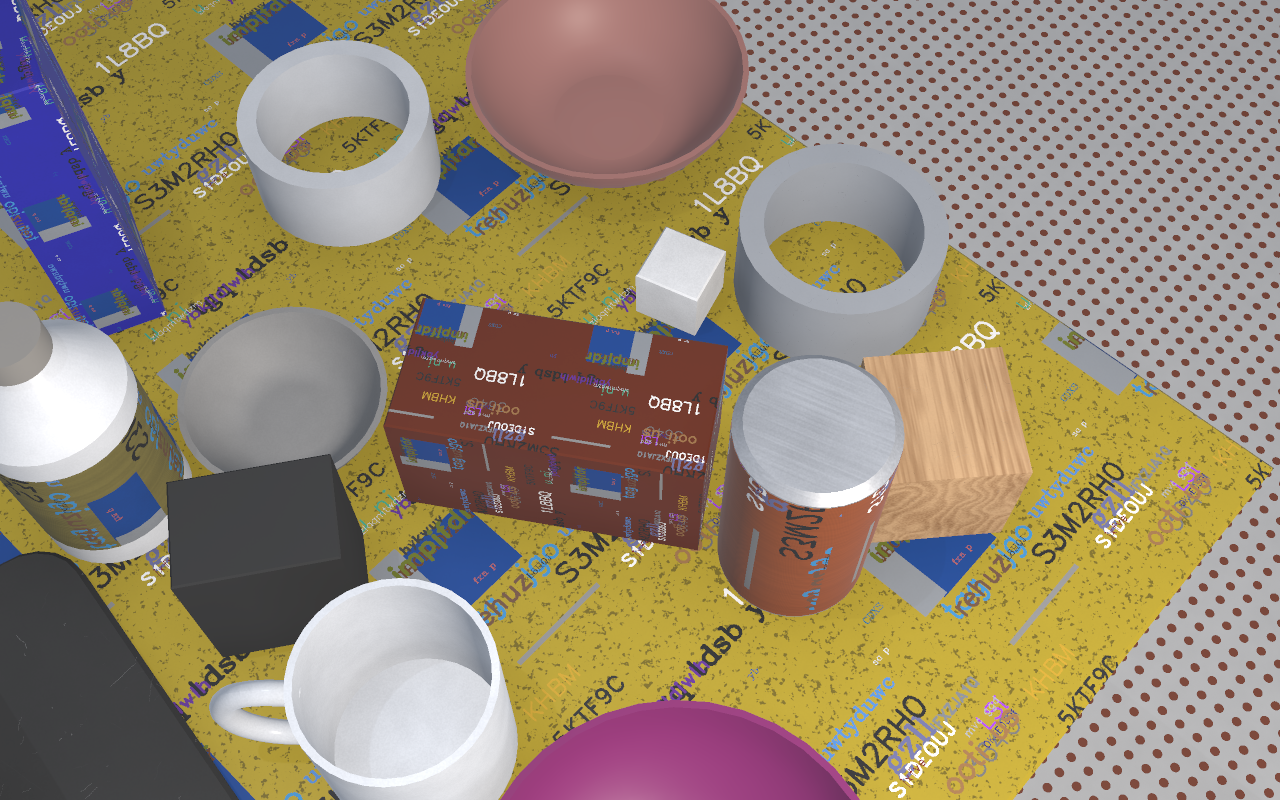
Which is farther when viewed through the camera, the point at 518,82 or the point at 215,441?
the point at 518,82

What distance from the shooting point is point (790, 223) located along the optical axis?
735mm

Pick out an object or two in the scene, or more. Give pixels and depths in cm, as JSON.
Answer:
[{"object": "mug", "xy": [389, 697], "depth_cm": 61.6}]

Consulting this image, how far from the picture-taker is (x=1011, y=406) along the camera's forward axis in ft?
2.033

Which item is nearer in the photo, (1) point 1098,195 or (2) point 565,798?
(2) point 565,798

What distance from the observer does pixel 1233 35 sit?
80.60 inches

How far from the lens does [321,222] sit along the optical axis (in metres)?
0.718

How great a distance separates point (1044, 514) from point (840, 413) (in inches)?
6.48

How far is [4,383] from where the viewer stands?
54.7cm

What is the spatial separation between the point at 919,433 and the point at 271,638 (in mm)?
291

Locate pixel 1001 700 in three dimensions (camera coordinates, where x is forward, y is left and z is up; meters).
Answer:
(0.620, -0.155, -0.129)

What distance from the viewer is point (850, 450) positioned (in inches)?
21.32

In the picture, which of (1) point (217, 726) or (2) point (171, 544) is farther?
(1) point (217, 726)

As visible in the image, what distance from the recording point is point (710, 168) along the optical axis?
0.760 meters

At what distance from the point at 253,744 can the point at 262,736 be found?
0.032m

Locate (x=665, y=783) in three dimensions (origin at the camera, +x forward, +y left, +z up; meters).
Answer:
(0.591, -0.010, -0.157)

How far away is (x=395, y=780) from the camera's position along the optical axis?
515mm

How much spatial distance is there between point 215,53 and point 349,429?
0.258 m
